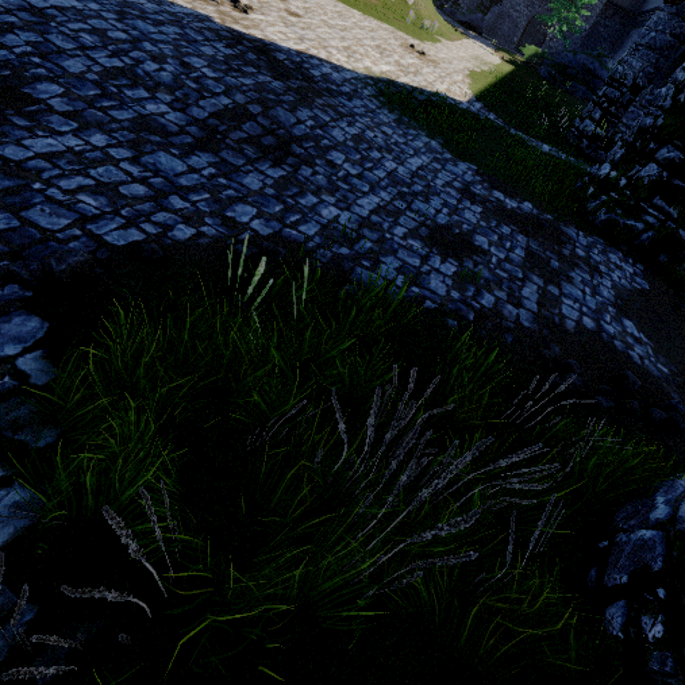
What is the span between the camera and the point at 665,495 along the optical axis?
3.42 m

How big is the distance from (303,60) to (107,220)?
786 centimetres

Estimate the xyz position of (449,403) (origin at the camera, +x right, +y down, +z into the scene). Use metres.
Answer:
(0.93, 0.52, 3.70)

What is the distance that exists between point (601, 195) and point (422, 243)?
265 inches

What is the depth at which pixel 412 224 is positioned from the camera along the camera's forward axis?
6.52 meters

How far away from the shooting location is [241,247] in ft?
14.7

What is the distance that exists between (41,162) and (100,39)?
344 centimetres

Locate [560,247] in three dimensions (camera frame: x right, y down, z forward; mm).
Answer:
(4216, -1833, 8124)

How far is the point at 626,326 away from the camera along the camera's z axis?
6740 mm

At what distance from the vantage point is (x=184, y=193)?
4943mm

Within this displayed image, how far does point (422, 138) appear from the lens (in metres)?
9.94

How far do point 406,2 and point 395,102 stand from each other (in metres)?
20.1

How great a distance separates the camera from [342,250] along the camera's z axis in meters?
5.31

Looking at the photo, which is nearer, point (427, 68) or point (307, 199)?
point (307, 199)

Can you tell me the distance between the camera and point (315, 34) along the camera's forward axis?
470 inches

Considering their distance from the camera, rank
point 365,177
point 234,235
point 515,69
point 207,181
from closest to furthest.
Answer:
point 234,235
point 207,181
point 365,177
point 515,69

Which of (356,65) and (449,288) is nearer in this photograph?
(449,288)

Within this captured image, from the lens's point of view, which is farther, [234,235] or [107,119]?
[107,119]

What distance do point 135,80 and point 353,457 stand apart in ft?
20.7

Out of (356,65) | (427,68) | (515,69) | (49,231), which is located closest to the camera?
(49,231)

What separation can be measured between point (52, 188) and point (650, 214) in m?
11.0

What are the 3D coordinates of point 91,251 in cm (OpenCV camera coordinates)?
(-209, -76, 372)

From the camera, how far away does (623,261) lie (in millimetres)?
8937
